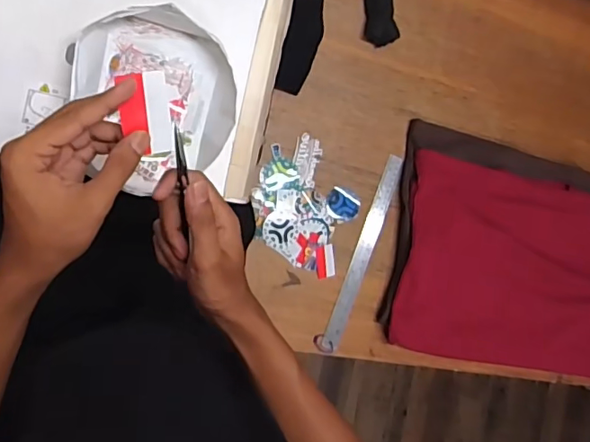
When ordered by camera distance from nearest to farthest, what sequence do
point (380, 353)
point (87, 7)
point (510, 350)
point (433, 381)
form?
point (87, 7), point (380, 353), point (510, 350), point (433, 381)

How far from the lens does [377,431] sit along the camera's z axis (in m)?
1.755

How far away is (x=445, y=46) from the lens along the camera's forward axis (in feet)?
2.846

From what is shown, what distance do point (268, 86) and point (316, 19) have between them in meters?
0.228

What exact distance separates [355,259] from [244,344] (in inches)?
16.39

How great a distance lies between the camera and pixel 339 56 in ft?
2.668

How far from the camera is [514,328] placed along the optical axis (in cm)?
94.2

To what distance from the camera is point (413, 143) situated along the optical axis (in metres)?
0.842

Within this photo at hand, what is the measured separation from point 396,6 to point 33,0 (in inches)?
21.01

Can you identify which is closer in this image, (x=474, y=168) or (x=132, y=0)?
(x=132, y=0)

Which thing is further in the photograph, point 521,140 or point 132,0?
point 521,140

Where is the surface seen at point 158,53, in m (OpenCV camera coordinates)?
(-0.151, -0.186, 0.561)

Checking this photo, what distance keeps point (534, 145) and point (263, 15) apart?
59.4 cm

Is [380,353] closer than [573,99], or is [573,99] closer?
[380,353]

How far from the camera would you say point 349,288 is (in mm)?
829

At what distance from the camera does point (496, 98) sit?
89.7cm

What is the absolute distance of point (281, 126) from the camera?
31.15 inches

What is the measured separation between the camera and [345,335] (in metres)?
0.838

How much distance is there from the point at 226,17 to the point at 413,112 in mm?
391

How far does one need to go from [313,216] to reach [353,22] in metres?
0.313

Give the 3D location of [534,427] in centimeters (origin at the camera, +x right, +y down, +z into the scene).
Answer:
(89.9, 77.6, 195.1)

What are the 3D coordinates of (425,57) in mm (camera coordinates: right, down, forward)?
(217, -271, 856)

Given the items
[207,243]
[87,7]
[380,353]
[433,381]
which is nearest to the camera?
[207,243]
